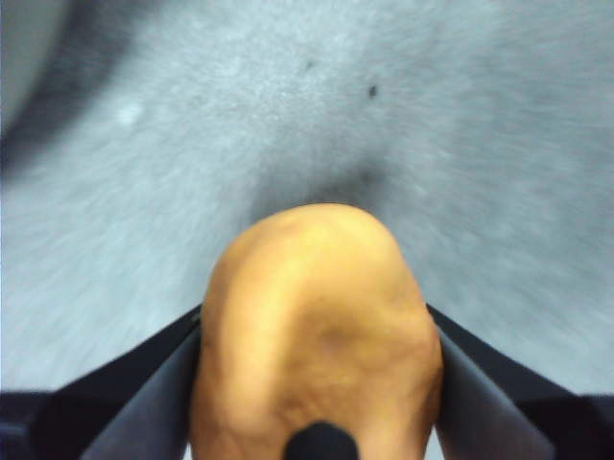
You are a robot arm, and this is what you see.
Question: Can you tell me which is farther away, the spot at (275,172) or the spot at (121,436)?
(A) the spot at (121,436)
(B) the spot at (275,172)
Answer: (B)

Question: Can you tell me which is farther away, the potato located at (317,346) or the spot at (398,100)?
(A) the spot at (398,100)
(B) the potato located at (317,346)
Answer: (A)

Question: Can you tell me which is farther away, the spot at (82,280) or the spot at (237,320)?
(A) the spot at (237,320)
(B) the spot at (82,280)
Answer: (B)

Question: Can you tell me which is farther away, the spot at (549,392) or the spot at (70,358)?
(A) the spot at (549,392)
(B) the spot at (70,358)
Answer: (B)

